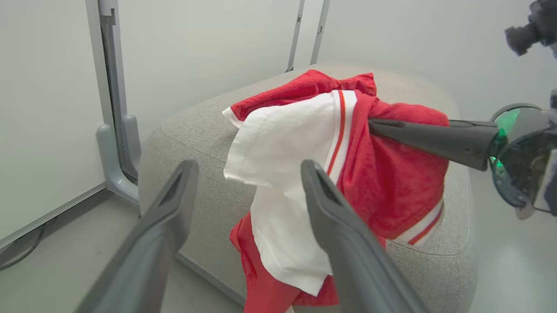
depth difference (the point at 226,6 farther than the point at 163,36) = 19 centimeters
camera-to-point at 286,283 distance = 28 centimeters
dist the point at 163,36 to the point at 226,6 = 29 centimeters
depth reading for the point at 216,27 = 87 centimeters
more remote of the point at 36,235 and the point at 105,208 = the point at 105,208
the point at 330,40 distance from viewpoint = 138 centimeters
d(the point at 286,283, the point at 105,208) = 64 centimeters
